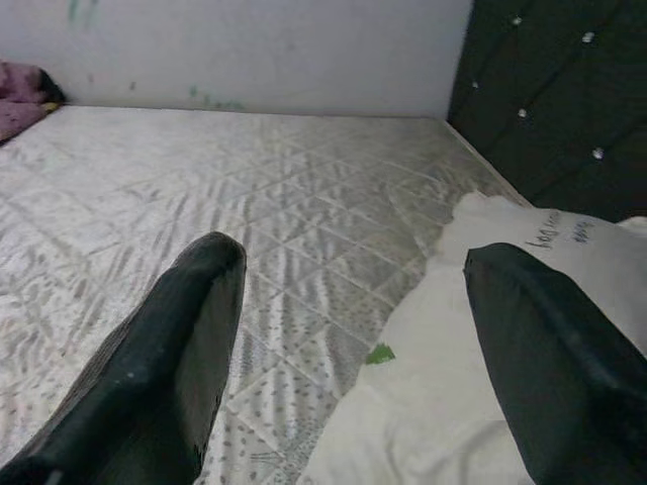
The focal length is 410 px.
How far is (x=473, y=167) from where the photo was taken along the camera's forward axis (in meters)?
1.062

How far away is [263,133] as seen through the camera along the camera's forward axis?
45.57 inches

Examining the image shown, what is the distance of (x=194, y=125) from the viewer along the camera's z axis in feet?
3.854

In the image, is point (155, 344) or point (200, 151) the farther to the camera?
point (200, 151)

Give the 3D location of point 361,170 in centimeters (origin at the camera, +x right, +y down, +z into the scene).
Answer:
(9.5, -17.0, 101.1)

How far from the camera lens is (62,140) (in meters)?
1.041

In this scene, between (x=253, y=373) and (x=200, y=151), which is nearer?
(x=253, y=373)

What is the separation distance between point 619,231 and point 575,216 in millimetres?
57

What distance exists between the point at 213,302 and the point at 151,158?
101.6 cm

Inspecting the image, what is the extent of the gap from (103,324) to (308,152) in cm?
66.7

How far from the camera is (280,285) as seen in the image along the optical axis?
0.657 meters

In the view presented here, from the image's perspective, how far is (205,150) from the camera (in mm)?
1046

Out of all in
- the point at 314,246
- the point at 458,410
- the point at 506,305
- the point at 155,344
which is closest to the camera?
the point at 155,344

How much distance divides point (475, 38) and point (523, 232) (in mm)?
835

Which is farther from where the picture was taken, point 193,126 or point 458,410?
point 193,126

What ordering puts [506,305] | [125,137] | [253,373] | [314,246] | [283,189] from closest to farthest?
[506,305] → [253,373] → [314,246] → [283,189] → [125,137]

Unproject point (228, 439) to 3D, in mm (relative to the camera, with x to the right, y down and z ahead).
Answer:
(-102, 218, 451)

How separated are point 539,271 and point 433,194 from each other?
885 millimetres

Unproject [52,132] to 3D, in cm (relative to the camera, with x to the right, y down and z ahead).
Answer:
(-70.5, -27.9, 107.7)

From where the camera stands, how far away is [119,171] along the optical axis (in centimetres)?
93.0

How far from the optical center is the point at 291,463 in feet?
1.426

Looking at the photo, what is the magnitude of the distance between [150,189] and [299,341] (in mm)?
515

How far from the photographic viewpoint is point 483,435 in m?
0.328
